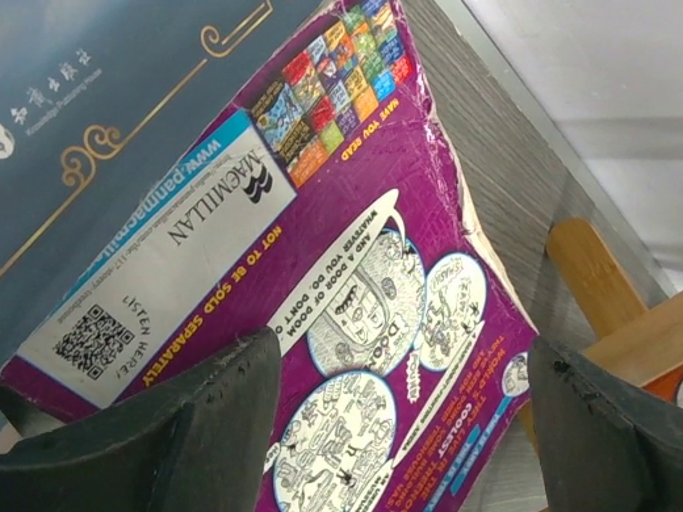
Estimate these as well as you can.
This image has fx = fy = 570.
| depth order the surface at (486, 200) vs the surface at (675, 252) - farther | The surface at (675, 252) |
| the surface at (259, 170) depth estimate | 138 mm |
| range the surface at (675, 252) to the surface at (508, 25) | 339 mm |
| measured depth of the surface at (586, 273) | 312 mm |
| camera range to the surface at (508, 25) | 248 mm |
